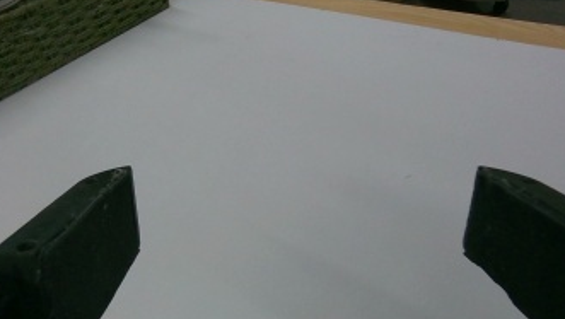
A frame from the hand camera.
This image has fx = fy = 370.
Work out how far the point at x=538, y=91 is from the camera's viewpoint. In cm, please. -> 31.5 centimeters
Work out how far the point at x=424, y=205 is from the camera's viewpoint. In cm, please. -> 24.3 centimeters
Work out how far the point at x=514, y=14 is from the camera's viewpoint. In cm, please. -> 161.4 centimeters
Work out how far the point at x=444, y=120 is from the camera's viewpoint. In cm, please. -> 30.0 centimeters
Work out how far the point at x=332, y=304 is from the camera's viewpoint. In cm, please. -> 20.1 centimeters
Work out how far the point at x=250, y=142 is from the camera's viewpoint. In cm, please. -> 30.2 centimeters
